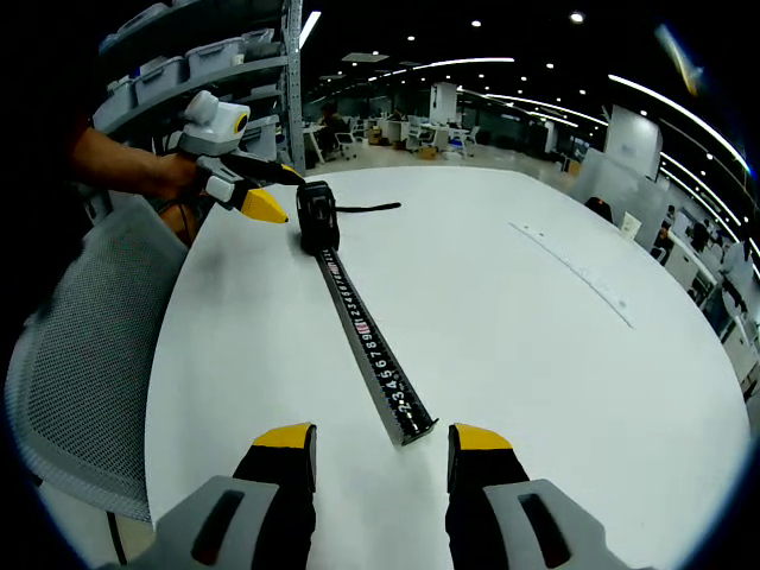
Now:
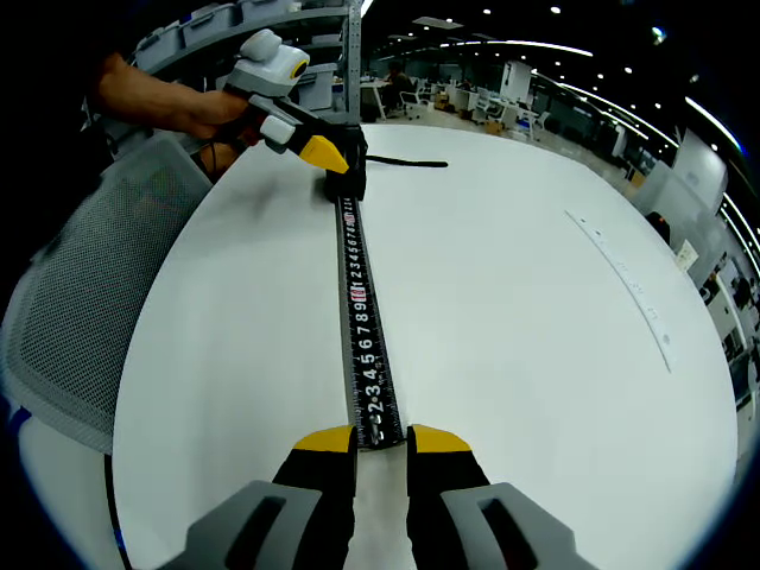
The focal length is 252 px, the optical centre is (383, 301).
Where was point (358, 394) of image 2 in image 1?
[388, 401]
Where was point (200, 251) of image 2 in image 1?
[196, 311]
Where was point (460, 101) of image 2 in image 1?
[392, 133]
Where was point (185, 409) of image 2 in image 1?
[226, 455]
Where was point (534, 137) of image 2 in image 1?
[468, 153]
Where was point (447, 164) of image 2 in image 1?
[399, 204]
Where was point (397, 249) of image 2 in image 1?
[378, 285]
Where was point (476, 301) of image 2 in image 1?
[453, 313]
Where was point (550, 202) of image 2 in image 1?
[494, 218]
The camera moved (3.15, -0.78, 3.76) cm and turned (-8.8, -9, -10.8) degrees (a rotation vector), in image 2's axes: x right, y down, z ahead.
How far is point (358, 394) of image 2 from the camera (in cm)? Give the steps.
Match in image 1: (388, 401)
Lens distortion: small
Without the rotation = (388, 401) rotated by (8.8, 9, 10.8) degrees = (412, 362)
Parallax in x = 412 - 358 = 54 px
Pixels from centre = 412 - 383 = 29 px
Depth = (focal length · move right - pixels from centre · move ahead) / parallax = (252 · 3.15 - 29 · 3.76) / 54 = (793.8 - 109.04) / 54 = 684.76 / 54 = 12.7 cm
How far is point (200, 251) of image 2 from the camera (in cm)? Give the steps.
Match in image 1: (196, 311)
Lens distortion: too large to triangulate
Estimated depth ≈ 22.0 cm
